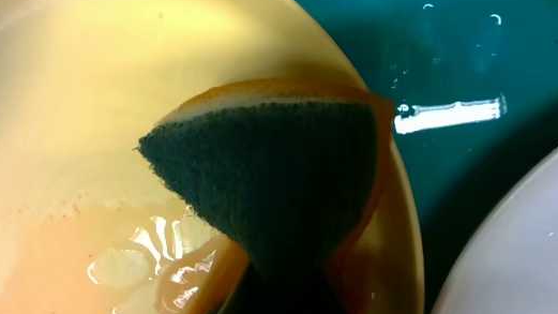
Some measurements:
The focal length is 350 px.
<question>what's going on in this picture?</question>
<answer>a sponge with a dark green scouring side is held over a wet yellowish dish with reddish residue, with a teal surface and a pale rounded object off to the right.</answer>
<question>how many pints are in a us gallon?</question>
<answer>8 pints</answer>
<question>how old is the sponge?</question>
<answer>can't tell from the photo</answer>
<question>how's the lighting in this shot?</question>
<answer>it's uneven, with bright glare on the wet surfaces and deep shadow near the bottom middle.</answer>
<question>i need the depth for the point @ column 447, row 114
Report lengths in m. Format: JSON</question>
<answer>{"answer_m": 0.10}</answer>
